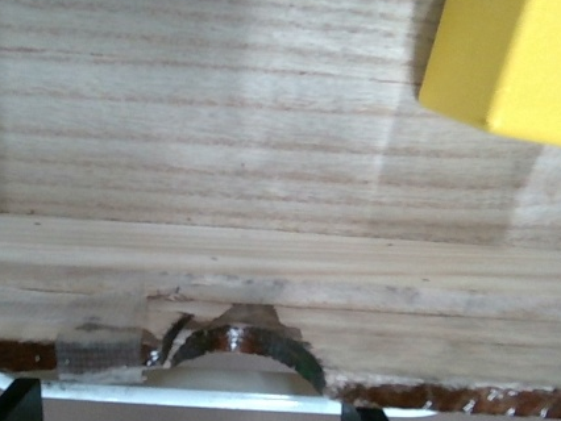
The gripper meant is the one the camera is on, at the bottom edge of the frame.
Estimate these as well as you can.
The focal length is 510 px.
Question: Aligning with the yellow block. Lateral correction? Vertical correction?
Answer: right: 3.2 inches; up: 4.0 inches

